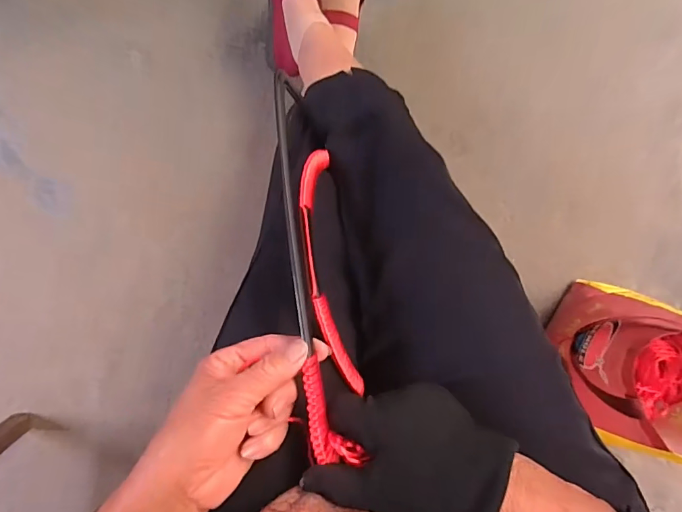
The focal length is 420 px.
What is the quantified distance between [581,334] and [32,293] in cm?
95.0

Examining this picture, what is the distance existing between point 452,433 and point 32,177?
0.887 m

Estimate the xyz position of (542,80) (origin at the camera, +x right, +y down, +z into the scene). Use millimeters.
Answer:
(368, -321, 775)

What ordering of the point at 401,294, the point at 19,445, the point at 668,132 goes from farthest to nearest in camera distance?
1. the point at 668,132
2. the point at 19,445
3. the point at 401,294

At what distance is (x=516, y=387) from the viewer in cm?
35.3

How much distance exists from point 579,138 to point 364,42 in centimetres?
46.0

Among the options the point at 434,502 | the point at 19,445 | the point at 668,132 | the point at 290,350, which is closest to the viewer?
the point at 434,502

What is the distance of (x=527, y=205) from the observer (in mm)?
818

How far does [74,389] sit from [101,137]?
1.547 feet

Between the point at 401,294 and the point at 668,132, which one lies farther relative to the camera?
the point at 668,132

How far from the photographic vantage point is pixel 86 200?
810 mm

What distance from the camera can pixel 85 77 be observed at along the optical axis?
2.626ft

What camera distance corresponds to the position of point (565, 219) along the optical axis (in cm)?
84.3

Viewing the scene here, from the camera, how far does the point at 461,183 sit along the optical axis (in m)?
0.799

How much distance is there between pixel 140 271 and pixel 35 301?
0.211 meters

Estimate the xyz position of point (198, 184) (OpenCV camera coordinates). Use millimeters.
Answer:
(-272, -137, 808)

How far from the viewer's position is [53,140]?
0.805 m

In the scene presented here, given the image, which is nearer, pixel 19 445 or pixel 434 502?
pixel 434 502

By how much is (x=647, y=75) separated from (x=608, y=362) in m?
0.636

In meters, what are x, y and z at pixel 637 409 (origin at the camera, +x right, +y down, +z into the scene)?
(0.337, 0.175, 0.484)

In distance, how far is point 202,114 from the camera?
817 mm

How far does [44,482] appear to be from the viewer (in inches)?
30.05

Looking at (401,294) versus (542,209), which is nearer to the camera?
(401,294)
